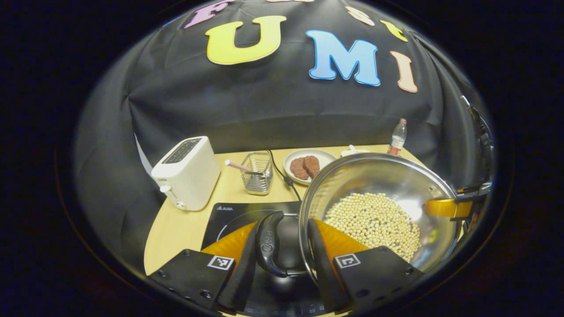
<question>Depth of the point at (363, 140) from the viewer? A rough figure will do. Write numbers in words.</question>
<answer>Sixty-eight centimetres.</answer>
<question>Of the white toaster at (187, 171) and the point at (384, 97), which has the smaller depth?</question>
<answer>The white toaster at (187, 171).</answer>
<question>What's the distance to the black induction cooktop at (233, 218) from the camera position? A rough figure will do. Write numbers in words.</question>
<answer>Thirty-one centimetres.</answer>
